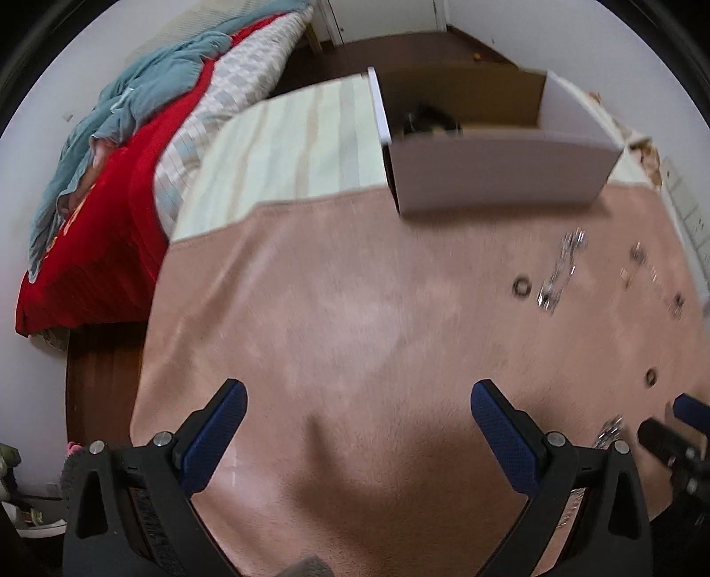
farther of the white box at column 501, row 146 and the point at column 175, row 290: The point at column 175, row 290
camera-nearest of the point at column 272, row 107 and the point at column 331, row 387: The point at column 331, row 387
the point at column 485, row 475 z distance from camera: 4.7 inches
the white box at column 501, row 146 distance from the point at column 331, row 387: 6.9 inches
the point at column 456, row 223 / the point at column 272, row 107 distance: 12.4 inches
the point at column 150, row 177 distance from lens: 10.1 inches
